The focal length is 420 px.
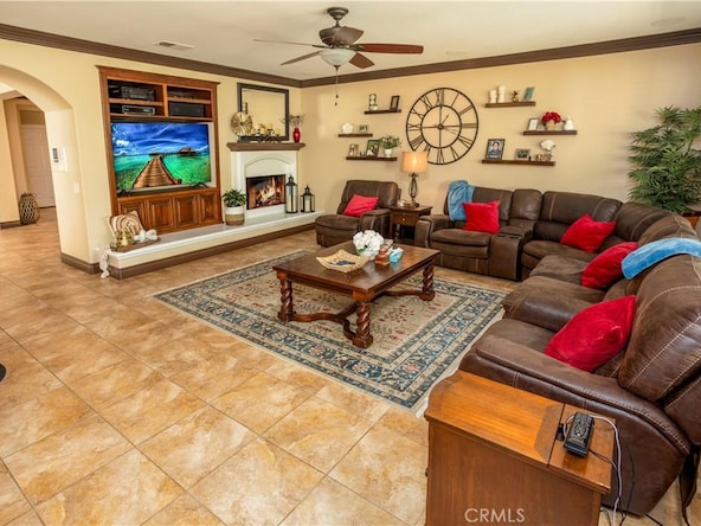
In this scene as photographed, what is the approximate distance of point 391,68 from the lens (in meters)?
6.25

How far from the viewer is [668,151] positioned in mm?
4317

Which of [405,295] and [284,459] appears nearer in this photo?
[284,459]

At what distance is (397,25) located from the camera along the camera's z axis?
4.10m

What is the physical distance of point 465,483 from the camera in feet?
4.82

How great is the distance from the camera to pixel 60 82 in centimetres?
460

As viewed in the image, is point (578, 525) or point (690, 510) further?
point (690, 510)

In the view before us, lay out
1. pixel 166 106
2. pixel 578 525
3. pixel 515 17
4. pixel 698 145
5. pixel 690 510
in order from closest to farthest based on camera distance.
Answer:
pixel 578 525 < pixel 690 510 < pixel 515 17 < pixel 698 145 < pixel 166 106

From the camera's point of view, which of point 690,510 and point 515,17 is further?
point 515,17

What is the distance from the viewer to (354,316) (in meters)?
4.02

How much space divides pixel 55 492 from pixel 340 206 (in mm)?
5418

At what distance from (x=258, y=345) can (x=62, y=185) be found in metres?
3.84

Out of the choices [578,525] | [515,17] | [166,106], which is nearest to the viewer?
[578,525]

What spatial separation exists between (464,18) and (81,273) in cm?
519

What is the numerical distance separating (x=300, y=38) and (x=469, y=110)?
260 centimetres

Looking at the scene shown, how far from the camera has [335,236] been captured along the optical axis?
6.19m

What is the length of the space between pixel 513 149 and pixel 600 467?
514cm

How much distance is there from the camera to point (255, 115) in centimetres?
705

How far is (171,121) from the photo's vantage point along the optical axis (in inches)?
231

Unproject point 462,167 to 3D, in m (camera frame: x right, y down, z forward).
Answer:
(1.63, -1.39, 6.13)

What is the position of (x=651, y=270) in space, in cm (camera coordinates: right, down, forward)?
(167, 4, 234)

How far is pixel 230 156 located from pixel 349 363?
15.4 ft

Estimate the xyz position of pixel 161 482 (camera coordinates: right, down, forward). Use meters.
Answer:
(-0.92, 1.07, 2.06)
